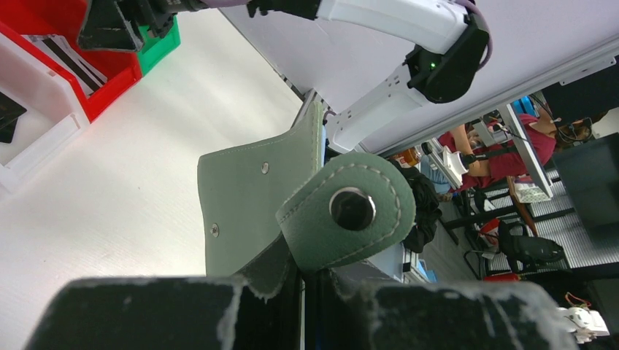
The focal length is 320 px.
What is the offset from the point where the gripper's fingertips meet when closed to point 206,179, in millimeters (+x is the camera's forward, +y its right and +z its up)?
(70, -73, 16)

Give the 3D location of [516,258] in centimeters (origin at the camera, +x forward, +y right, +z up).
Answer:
(364.9, 235.6, -96.2)

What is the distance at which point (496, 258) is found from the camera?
4.087 m

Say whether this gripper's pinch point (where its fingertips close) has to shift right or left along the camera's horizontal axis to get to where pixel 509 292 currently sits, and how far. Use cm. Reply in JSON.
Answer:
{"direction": "right", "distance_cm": 2.3}

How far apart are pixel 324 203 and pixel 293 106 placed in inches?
29.88

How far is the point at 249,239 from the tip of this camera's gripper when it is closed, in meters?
0.050

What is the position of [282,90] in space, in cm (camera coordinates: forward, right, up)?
(80.7, -8.1, 21.9)

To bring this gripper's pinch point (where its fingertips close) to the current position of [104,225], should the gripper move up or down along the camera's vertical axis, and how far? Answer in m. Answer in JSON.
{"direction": "down", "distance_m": 0.046}

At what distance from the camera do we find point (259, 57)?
78.4 centimetres

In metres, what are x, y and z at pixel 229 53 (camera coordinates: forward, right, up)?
(0.704, -0.190, 0.275)

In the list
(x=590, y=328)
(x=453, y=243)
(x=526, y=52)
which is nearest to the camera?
(x=526, y=52)

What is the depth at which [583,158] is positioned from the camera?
388.9 cm

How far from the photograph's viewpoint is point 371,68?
826 mm

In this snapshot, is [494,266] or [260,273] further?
[494,266]

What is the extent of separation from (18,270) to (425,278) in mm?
926

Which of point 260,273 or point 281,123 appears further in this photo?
point 281,123

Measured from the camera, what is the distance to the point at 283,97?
31.35 inches

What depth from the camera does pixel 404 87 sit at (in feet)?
1.575

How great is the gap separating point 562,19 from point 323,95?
56.6 cm

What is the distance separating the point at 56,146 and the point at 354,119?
0.425 meters

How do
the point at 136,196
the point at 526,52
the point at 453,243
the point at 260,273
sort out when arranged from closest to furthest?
the point at 260,273, the point at 136,196, the point at 526,52, the point at 453,243

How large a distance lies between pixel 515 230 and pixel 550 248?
392mm

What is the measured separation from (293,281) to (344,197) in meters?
0.023

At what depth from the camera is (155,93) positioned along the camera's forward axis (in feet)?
1.736

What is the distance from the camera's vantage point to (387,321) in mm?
31

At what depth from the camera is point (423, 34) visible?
39.4 cm

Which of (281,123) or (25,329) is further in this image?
(281,123)
